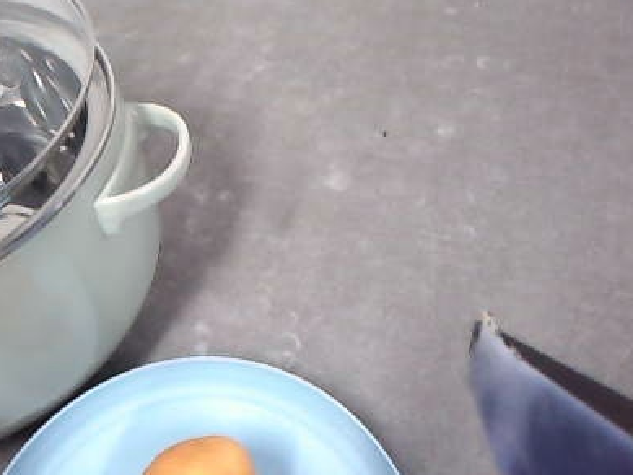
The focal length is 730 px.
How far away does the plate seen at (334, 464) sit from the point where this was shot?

Somewhere near 357 mm.

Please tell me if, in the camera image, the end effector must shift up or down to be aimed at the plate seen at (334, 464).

Needs to go down.

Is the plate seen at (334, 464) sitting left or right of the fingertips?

It's right for the plate seen at (334, 464).

